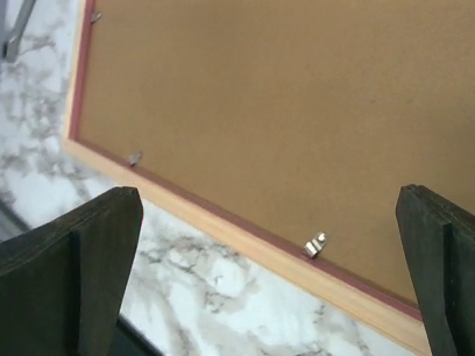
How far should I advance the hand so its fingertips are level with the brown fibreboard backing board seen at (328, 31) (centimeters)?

approximately 12.4 centimeters

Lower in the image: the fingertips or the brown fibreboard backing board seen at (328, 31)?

the fingertips

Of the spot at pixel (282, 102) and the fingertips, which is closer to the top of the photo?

the spot at pixel (282, 102)

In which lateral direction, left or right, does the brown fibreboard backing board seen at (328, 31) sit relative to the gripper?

right

